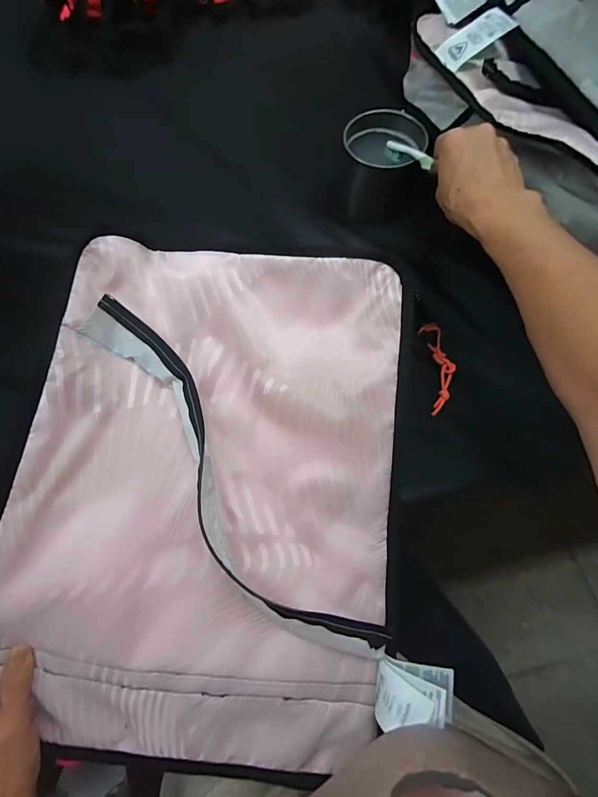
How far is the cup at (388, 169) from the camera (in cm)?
50.1
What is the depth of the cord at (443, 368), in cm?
44.3
